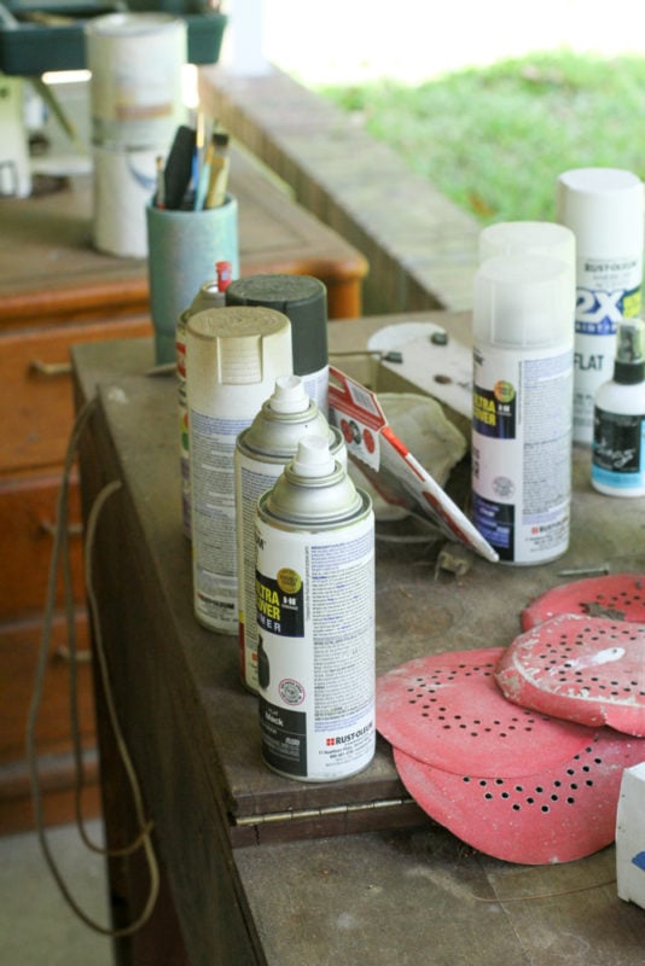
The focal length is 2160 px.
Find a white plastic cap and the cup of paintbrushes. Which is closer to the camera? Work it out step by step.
White plastic cap: at (523, 301), depth ≈ 139.0 cm
Cup of paintbrushes: at (185, 261), depth ≈ 176.4 cm
Depths: 139.0 < 176.4
Answer: white plastic cap
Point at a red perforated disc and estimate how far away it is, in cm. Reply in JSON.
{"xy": [469, 717], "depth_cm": 130.1}
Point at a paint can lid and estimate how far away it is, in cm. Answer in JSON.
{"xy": [237, 348], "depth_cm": 132.3}
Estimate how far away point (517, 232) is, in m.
1.520
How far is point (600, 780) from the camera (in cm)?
125.5
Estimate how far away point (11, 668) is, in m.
2.374
